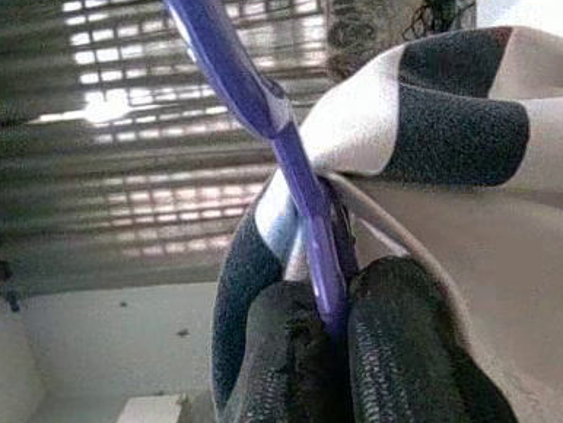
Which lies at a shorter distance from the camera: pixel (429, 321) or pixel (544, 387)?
pixel (429, 321)
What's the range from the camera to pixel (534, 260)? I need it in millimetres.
106
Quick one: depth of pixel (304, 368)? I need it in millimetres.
69
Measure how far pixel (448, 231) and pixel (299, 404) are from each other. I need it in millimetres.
52
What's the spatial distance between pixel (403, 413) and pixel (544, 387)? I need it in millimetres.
56
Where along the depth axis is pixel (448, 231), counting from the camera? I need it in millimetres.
104
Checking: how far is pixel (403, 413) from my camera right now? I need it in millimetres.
59
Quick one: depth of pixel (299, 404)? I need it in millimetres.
64
